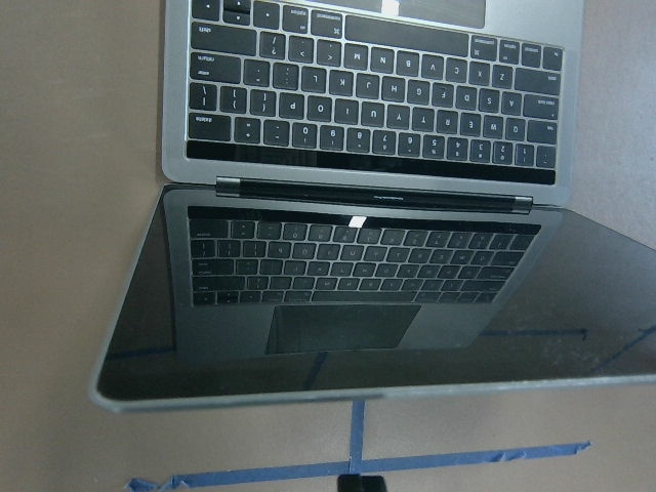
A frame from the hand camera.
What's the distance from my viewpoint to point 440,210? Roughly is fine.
approximately 33 centimeters
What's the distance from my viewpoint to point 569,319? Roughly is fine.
approximately 20 centimeters
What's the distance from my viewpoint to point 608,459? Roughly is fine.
approximately 42 centimeters
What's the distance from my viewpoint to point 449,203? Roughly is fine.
approximately 35 centimeters
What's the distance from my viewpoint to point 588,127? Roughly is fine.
approximately 39 centimeters
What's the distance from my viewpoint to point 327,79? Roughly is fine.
approximately 32 centimeters
